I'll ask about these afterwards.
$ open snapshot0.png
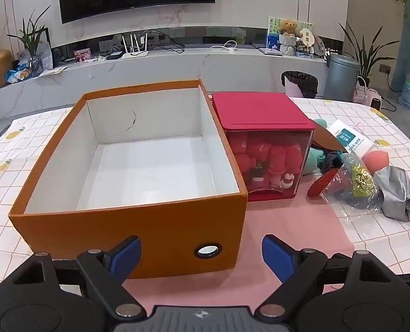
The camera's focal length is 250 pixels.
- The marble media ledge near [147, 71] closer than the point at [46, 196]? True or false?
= false
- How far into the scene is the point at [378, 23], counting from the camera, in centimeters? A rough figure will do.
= 157
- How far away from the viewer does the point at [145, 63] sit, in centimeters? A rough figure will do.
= 160
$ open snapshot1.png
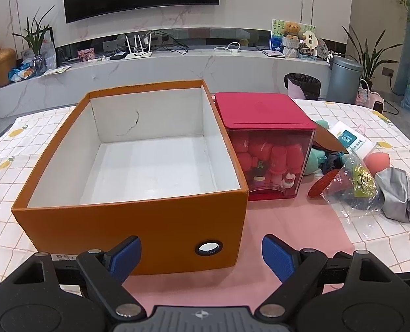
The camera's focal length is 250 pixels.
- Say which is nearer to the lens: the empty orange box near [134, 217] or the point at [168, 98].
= empty orange box near [134, 217]
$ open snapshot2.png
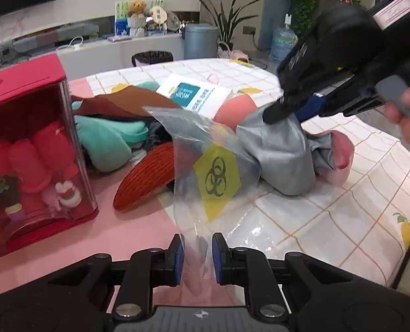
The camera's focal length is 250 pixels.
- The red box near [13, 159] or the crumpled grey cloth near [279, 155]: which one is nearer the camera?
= red box
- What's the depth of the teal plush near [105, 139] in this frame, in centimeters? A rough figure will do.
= 19
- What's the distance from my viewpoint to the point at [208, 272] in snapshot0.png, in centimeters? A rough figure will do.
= 25
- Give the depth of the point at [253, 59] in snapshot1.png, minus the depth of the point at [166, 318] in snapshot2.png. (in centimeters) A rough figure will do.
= 156
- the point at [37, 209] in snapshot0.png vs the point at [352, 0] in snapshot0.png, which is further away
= point at [352, 0] in snapshot0.png
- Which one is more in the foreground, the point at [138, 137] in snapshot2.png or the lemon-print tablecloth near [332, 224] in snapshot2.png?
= lemon-print tablecloth near [332, 224] in snapshot2.png
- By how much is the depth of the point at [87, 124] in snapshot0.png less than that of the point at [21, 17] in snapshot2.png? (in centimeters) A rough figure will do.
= 67
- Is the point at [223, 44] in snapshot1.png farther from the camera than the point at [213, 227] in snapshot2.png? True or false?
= true
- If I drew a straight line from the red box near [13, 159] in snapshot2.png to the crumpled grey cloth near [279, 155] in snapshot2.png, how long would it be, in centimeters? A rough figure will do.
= 20
